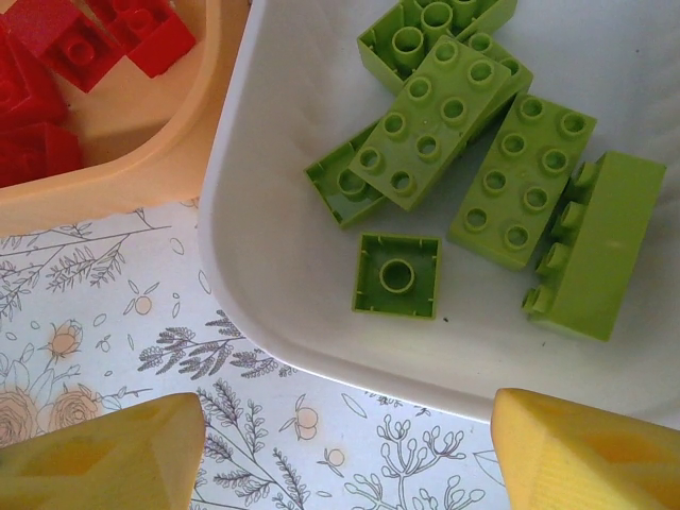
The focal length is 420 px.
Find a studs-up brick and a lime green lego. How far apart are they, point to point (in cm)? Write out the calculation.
Studs-up brick: at (504, 215), depth ≈ 15.6 cm
Lime green lego: at (584, 270), depth ≈ 13.8 cm
Difference across the image ≈ 2.9 cm
Depth difference = 15.6 - 13.8 = 1.8 cm
Distance = √(difference across the image² + depth difference²) = √(2.9² + 1.8²) = 3.4 cm
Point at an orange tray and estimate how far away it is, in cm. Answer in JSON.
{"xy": [145, 130], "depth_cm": 21.9}
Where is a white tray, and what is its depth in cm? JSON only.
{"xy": [602, 58], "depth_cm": 17.8}
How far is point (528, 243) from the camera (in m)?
0.15
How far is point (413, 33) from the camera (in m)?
0.18
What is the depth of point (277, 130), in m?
0.17
